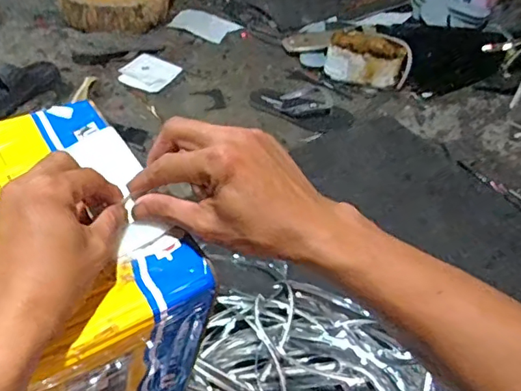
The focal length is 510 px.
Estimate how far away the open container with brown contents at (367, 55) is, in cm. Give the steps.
Edge pixels: (324, 59), (412, 59)
True size: about 23.8 cm
Apparent size = 412 - 324 = 88 px
Distance from the camera = focal length * true size / apparent size = 510 * 23.8 / 88 = 137.9 cm
